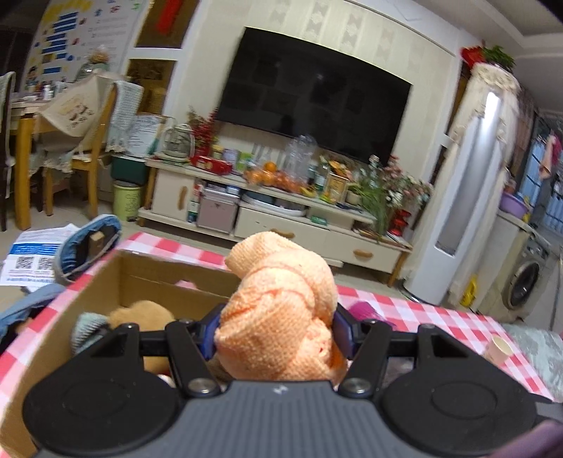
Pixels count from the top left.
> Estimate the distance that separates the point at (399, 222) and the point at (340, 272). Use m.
The segment joining the point at (399, 222) and the point at (340, 272) has a length of 0.56 m.
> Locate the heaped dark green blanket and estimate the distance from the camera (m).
I can't tell, because I don't see any heaped dark green blanket.
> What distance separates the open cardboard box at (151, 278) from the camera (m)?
The open cardboard box at (151, 278) sits 0.32 m from the camera.
